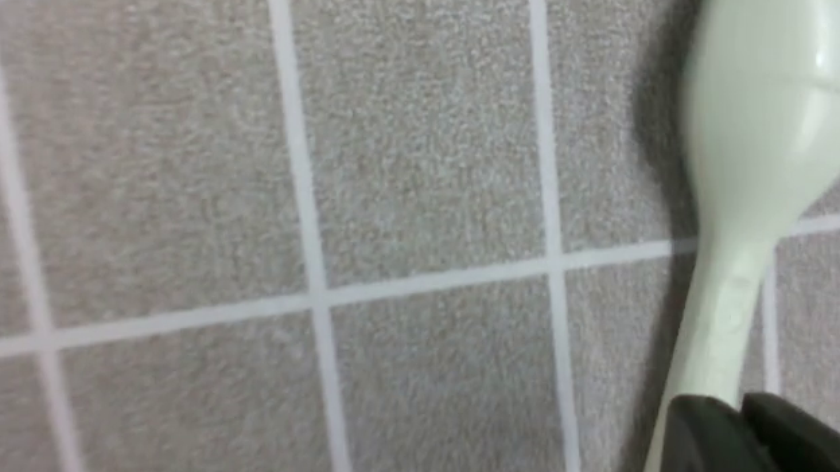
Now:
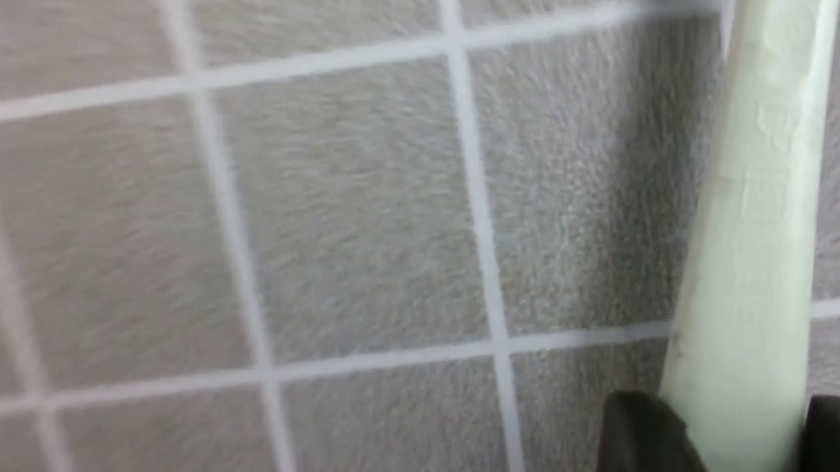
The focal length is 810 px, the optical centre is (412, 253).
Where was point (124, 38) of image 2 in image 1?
[240, 252]
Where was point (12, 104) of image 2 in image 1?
[104, 320]
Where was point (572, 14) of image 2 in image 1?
[656, 236]
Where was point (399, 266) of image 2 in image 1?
[491, 465]
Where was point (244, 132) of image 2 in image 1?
[353, 342]
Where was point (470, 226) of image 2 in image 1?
[558, 423]
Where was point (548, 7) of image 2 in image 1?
[637, 230]
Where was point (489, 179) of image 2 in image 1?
[578, 379]
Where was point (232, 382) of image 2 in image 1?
out of view
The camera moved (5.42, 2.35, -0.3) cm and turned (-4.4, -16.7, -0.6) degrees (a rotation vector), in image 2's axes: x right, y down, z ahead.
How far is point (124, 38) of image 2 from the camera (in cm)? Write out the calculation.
In image 1: (240, 252)
Lens distortion: small
With the camera's turn undone = (240, 252) rotated by (4.4, 16.7, 0.6) degrees = (479, 189)
Shift in x = 479 - 124 = 355 px
Pixels from centre = 479 - 412 = 67 px
Depth = (focal length * move right - pixels from centre * move ahead) / shift = (810 * 5.42 - 67 * (-0.3)) / 355 = (4390.2 - (-20.1)) / 355 = 4410.3 / 355 = 12.4 cm
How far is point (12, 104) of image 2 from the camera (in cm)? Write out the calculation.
In image 1: (104, 320)
Lens distortion: small
With the camera's turn undone = (104, 320) rotated by (4.4, 16.7, 0.6) degrees = (354, 253)
Shift in x = 354 - 12 = 342 px
Pixels from centre = 354 - 412 = -58 px
Depth = (focal length * move right - pixels from centre * move ahead) / shift = (810 * 5.42 - (-58) * (-0.3)) / 342 = (4390.2 - 17.4) / 342 = 4372.8 / 342 = 12.8 cm
